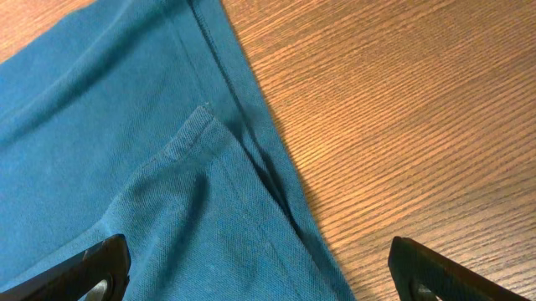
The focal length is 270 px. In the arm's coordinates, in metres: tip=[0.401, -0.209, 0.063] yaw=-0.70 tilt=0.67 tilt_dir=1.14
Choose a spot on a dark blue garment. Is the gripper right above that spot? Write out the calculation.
Dark blue garment: at (144, 157)
Where the gripper would land: (289, 232)
Offset right in the image: about -0.106 m
Offset up in the image: about 0.050 m
Image right, in the arm's axes = (cos(yaw), sin(yaw)) = (cos(-0.70), sin(-0.70)) = (0.765, -0.644)
Image up, in the arm's axes = (-sin(yaw), cos(yaw)) = (0.644, 0.765)
Move = offset right * image right + offset up * image up = -0.106 * (0.765, -0.644) + 0.050 * (0.644, 0.765) = (-0.049, 0.107) m
New position = tip + move = (0.401, -0.209) + (-0.049, 0.107) = (0.352, -0.102) m
Length of the move = sqrt((-0.049)^2 + 0.107^2) = 0.118 m
Lined up (within 0.02 m)? 0.118 >= 0.02, so no
